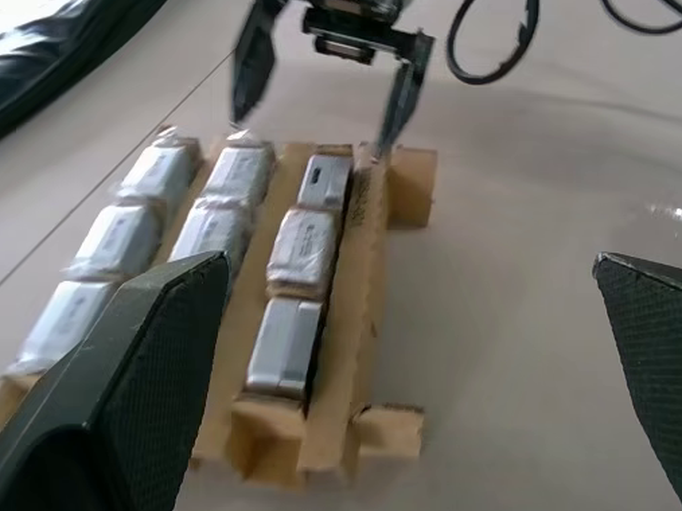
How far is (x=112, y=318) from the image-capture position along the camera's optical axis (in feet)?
0.24

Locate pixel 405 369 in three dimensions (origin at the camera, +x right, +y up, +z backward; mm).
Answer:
(29, -51, -239)

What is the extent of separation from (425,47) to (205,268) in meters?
0.23

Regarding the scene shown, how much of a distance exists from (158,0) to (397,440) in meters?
0.47

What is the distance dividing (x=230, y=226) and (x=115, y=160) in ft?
0.50

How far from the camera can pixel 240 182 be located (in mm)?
266

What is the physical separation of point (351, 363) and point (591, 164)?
0.21m

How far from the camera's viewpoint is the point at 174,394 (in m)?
0.08

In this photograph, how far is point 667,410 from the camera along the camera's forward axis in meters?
0.08

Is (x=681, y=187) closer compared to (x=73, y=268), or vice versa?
(x=73, y=268)

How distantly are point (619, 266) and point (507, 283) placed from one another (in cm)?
18.3

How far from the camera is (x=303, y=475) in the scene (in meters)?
0.21

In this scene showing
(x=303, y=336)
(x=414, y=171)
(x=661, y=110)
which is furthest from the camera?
(x=661, y=110)

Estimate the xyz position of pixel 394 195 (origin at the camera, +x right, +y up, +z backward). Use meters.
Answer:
(0.030, 0.034, -0.297)

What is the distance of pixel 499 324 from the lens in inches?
9.96

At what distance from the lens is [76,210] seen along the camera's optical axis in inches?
12.57

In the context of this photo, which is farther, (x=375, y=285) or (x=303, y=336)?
(x=375, y=285)

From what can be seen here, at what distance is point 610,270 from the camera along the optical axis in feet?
0.31

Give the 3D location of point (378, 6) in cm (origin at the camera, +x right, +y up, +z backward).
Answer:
(1.9, 12.5, -25.8)

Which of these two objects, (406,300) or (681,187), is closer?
(406,300)

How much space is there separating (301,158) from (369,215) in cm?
6.1

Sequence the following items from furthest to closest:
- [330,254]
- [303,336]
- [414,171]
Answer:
[414,171] > [330,254] > [303,336]

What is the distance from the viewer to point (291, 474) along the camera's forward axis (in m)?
0.21
